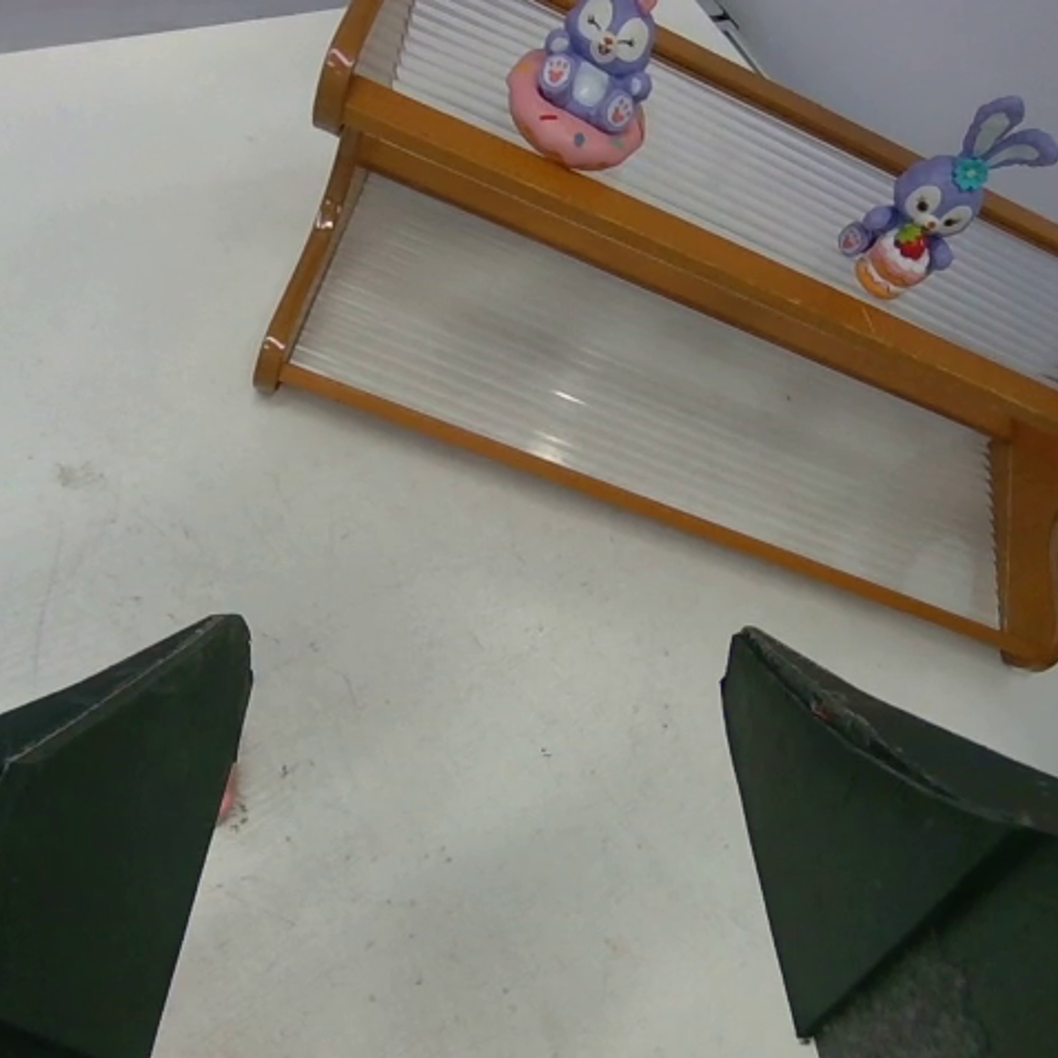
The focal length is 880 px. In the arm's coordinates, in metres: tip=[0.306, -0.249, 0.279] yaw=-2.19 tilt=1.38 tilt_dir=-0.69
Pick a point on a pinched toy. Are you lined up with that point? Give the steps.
Pinched toy: pixel (899, 245)
Going straight down, the gripper lands at: (297, 851)
Offset right in the image ≈ 0.207 m
Offset up in the image ≈ 0.240 m
Image right, in the arm's axes = (cos(yaw), sin(yaw)) = (cos(-2.19), sin(-2.19)) = (-0.580, -0.814)
Image up, in the arm's axes = (-sin(yaw), cos(yaw)) = (0.814, -0.580)
Move = offset right · image right + offset up · image up = 0.207 · (-0.580, -0.814) + 0.240 · (0.814, -0.580) = (0.075, -0.308) m
Target = tip + move = (0.306, -0.249) + (0.075, -0.308) = (0.381, -0.557) m
Length of the move = √(0.075² + (-0.308)²) = 0.317 m
Lined up (within 0.02 m)? 0.317 ≥ 0.02, so no
